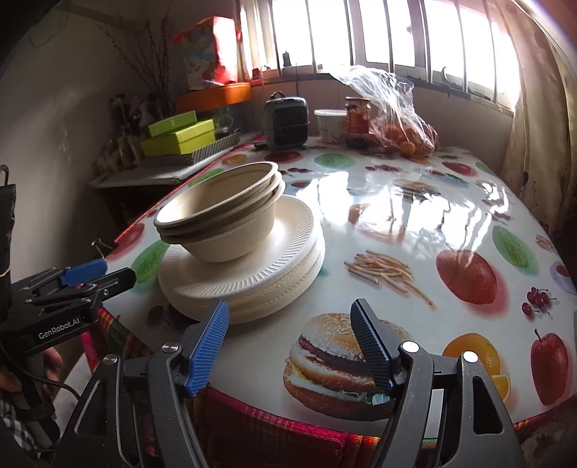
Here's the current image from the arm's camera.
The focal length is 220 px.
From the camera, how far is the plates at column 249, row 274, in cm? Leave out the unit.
18.1

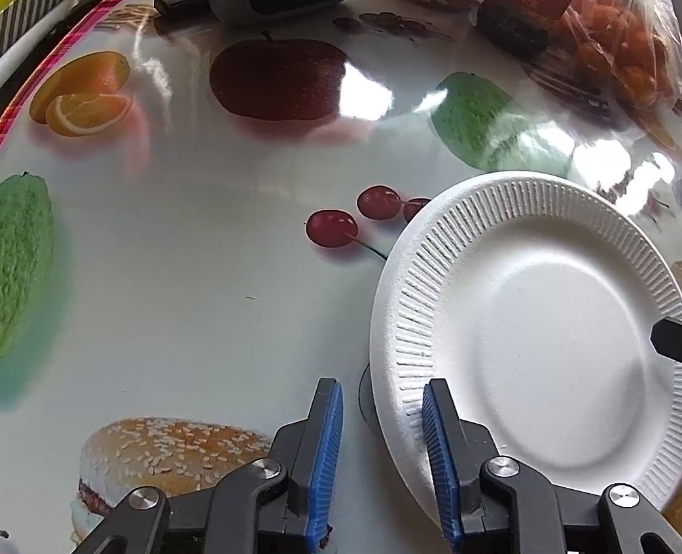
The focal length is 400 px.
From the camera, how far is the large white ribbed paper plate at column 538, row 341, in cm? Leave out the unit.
15.0

